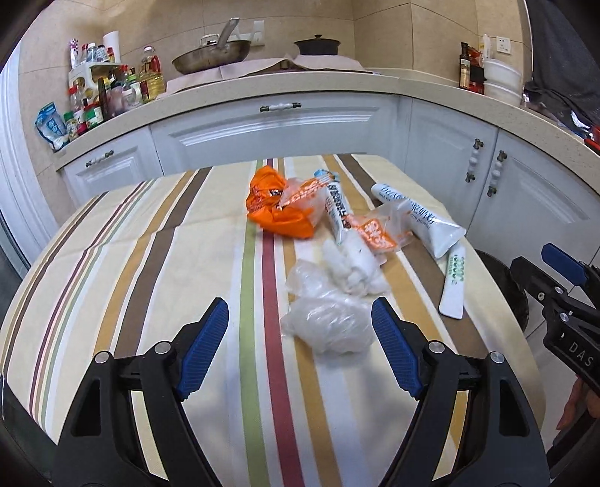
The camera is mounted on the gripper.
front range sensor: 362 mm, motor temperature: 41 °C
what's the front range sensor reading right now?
the front range sensor reads 362 mm.
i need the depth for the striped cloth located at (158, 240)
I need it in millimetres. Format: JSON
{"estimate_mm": 258}
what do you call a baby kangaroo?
a joey
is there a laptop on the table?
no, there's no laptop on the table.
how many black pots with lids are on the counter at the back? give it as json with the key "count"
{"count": 1}
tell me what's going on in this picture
a robot's grippers with blue pads are over a table with a striped cloth, where crumpled plastic bags and some tubes are lying, with a kitchen counter and cabinets behind it.
